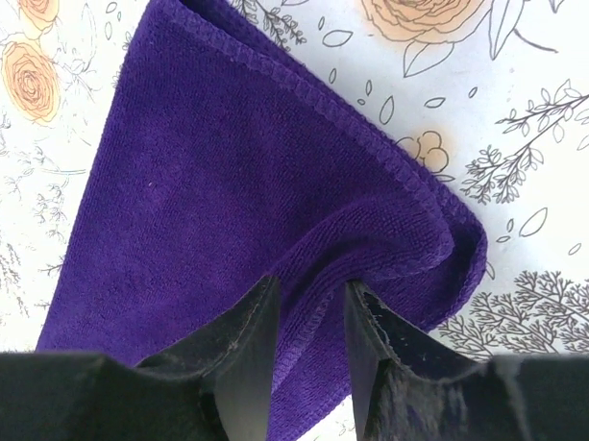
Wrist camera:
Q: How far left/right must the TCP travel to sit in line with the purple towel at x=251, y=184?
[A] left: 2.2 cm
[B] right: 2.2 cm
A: A
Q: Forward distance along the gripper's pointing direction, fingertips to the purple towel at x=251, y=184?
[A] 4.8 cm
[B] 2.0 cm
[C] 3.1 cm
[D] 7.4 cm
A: C
